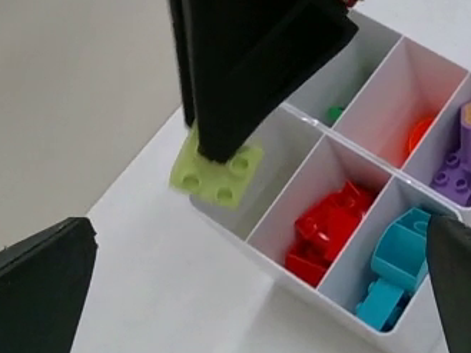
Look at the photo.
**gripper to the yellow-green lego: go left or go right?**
left

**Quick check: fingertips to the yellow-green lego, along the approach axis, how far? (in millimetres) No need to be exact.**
65 millimeters

